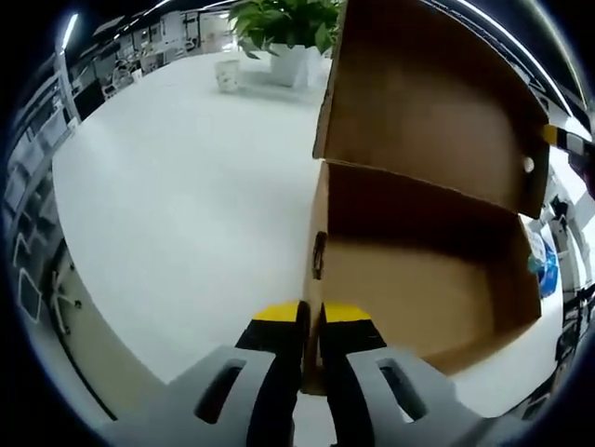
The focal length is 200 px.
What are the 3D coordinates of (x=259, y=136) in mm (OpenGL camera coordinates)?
(-76, 131, -304)

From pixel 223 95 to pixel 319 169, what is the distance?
359mm

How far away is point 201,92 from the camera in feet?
1.391

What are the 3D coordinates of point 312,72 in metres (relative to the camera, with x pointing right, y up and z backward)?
(0.020, 0.380, -0.424)

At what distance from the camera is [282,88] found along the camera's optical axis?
0.442 metres

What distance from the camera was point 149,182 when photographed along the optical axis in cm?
23.2

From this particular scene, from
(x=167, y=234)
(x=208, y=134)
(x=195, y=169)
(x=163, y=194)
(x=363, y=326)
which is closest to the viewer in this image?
(x=363, y=326)

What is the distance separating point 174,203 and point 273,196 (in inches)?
5.27

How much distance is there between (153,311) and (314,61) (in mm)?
583

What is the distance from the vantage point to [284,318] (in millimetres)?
88

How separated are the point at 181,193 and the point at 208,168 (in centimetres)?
5.5

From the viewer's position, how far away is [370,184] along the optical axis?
15.7cm

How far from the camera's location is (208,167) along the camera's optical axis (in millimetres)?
255

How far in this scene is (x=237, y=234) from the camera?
0.663 ft

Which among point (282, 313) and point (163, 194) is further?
point (163, 194)

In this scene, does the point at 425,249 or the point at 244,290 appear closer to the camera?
the point at 244,290

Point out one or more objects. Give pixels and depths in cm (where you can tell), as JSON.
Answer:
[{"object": "white worktop", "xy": [177, 213], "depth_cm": 20.8}, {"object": "lid", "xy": [428, 102]}]

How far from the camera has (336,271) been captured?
0.596ft
